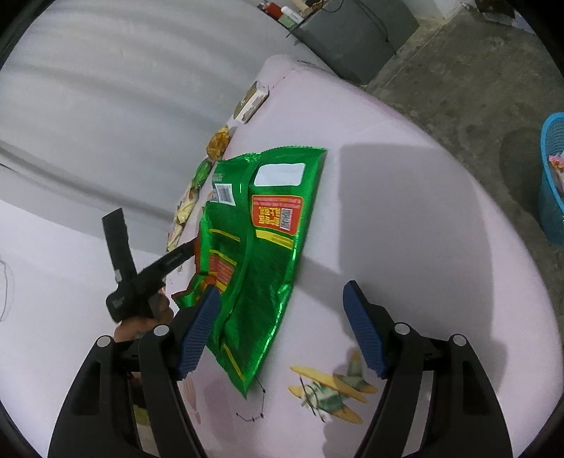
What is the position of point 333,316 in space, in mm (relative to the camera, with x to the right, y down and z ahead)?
(33, 51, 123)

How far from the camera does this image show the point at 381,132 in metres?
0.133

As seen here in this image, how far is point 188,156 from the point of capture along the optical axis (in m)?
1.006

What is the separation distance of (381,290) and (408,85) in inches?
35.30

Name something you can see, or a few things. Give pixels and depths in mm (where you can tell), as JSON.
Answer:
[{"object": "large empty green foil bag", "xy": [261, 247], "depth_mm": 185}, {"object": "pink table", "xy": [405, 229], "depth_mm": 103}, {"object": "blue basket", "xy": [547, 176]}]

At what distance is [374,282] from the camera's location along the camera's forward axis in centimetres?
11.0

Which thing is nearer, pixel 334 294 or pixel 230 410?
pixel 334 294

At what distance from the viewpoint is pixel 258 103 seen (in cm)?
32.2

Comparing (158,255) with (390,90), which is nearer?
(390,90)

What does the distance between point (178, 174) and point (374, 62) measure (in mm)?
1143

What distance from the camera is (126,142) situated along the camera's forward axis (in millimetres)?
826

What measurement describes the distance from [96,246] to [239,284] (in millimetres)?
1312

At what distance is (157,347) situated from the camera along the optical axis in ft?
0.208

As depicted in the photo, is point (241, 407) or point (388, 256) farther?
point (241, 407)

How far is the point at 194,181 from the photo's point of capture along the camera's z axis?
1.486 ft

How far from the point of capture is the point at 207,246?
0.259 m

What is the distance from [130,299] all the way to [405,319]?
0.236 m

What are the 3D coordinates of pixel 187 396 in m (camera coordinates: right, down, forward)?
(-0.161, 0.285, 0.274)
